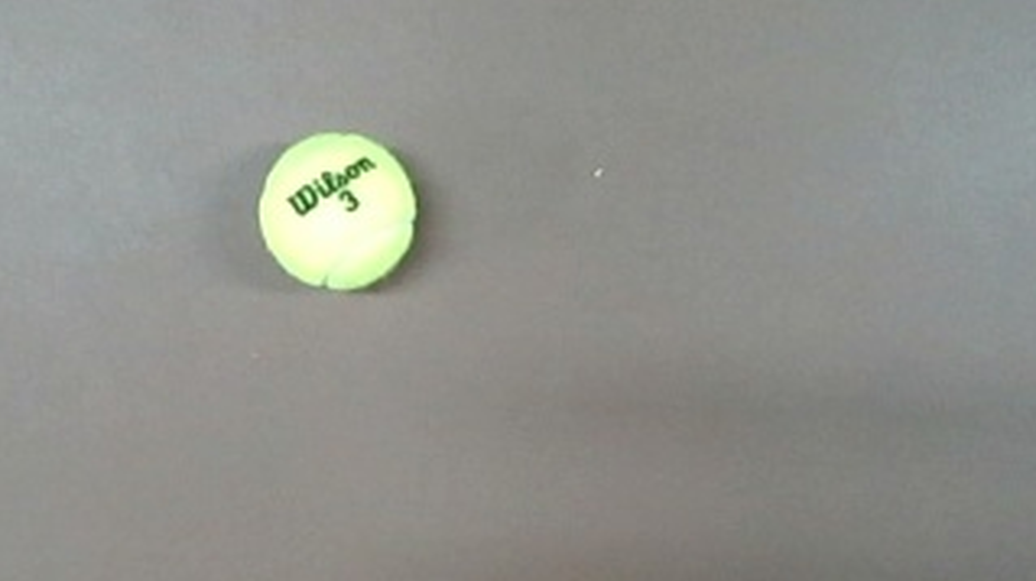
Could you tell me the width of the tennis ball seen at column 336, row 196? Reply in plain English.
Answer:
0.066m wide.
